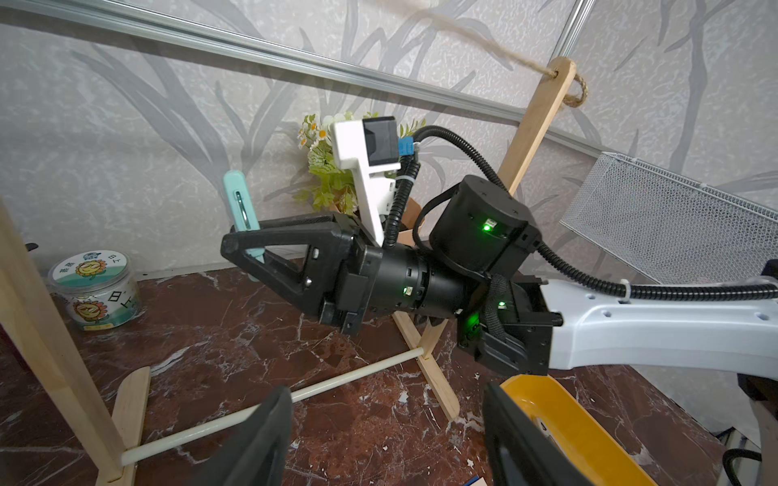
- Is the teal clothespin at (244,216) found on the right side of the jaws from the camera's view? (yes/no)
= No
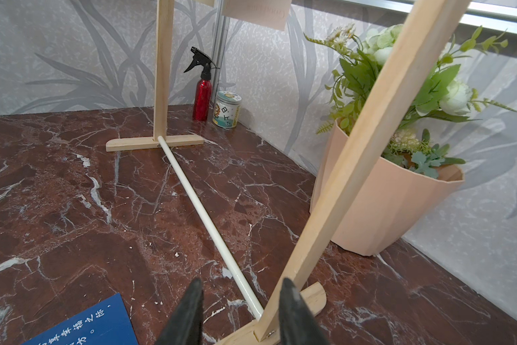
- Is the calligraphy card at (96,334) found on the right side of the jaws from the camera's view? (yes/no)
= No
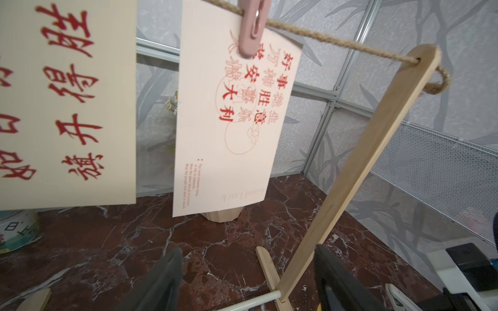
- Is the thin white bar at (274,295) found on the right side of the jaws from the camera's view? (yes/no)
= Yes
